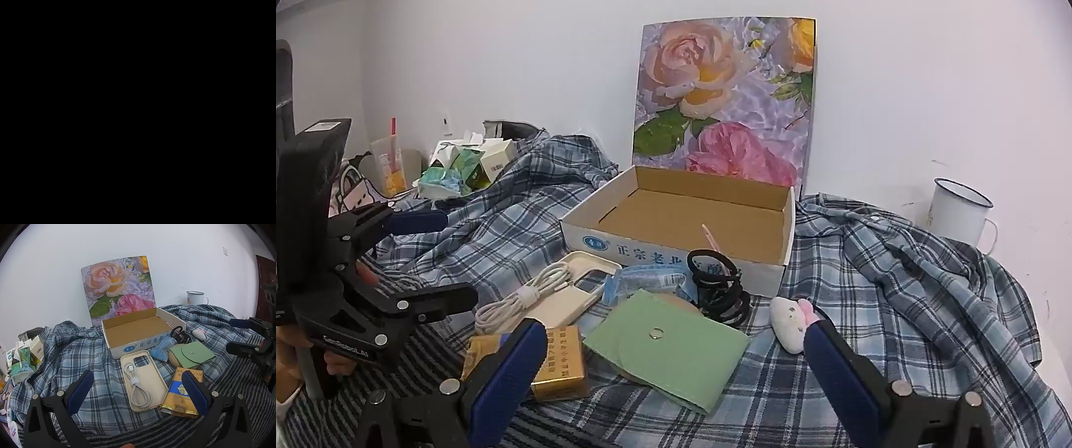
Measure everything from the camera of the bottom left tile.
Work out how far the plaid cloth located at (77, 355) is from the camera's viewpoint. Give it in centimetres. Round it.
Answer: That's 28 centimetres.
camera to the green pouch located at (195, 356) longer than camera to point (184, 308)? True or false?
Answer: False
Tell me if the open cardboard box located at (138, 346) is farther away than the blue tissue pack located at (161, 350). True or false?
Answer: True
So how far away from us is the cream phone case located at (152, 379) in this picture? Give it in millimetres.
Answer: It's 198 millimetres away.
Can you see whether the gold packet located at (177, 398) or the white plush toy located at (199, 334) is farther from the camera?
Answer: The white plush toy.
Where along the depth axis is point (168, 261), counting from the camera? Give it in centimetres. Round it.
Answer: I'd estimate 44 centimetres.
